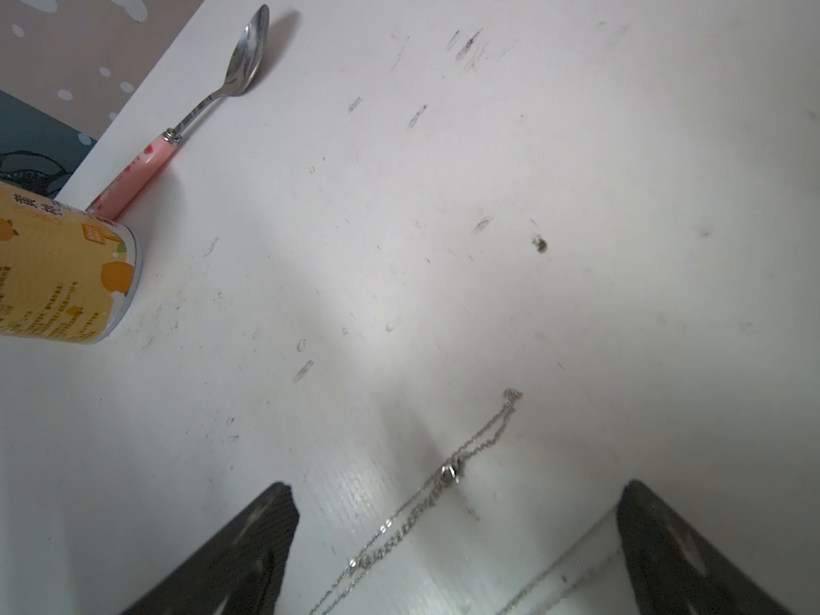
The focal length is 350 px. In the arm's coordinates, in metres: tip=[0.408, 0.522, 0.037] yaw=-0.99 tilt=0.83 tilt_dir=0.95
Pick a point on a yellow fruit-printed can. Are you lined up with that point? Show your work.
Yellow fruit-printed can: at (47, 272)
Going straight down, the gripper lands at: (481, 487)
Offset right in the image ~ -0.214 m
Offset up in the image ~ 0.084 m
Image right, in the arm's axes = (cos(yaw), sin(yaw)) = (cos(-0.99), sin(-0.99)) = (0.549, -0.836)
Image up, in the arm's axes = (-sin(yaw), cos(yaw)) = (0.836, 0.549)
Move = offset right * image right + offset up * image up = -0.214 * (0.549, -0.836) + 0.084 * (0.836, 0.549) = (-0.047, 0.225) m
New position = tip + move = (0.408, 0.522) + (-0.047, 0.225) = (0.361, 0.747) m
Length of the move = sqrt((-0.047)**2 + 0.225**2) = 0.230 m
Lined up (within 0.02 m)? 0.230 >= 0.02, so no
